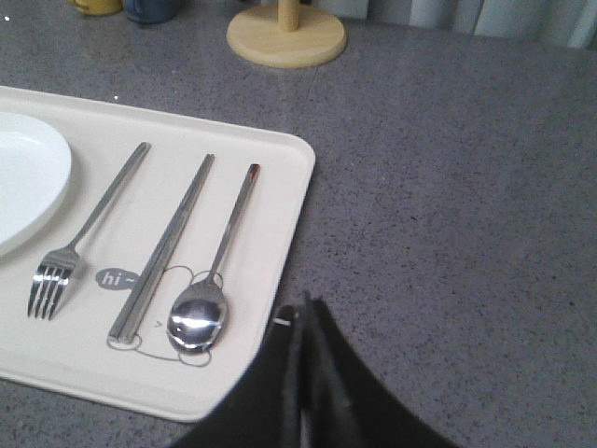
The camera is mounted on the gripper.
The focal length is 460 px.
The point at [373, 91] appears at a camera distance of 510 mm.
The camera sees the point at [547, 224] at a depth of 380 mm.
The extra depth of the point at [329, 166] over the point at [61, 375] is 144 mm.
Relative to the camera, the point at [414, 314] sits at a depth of 316 mm.
